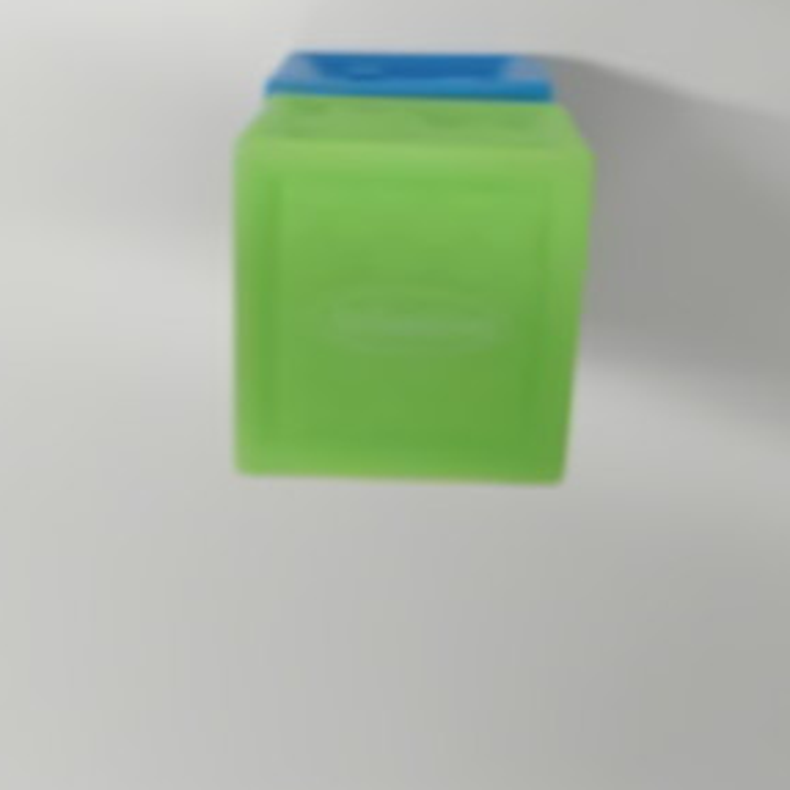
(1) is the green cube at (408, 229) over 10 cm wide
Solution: no
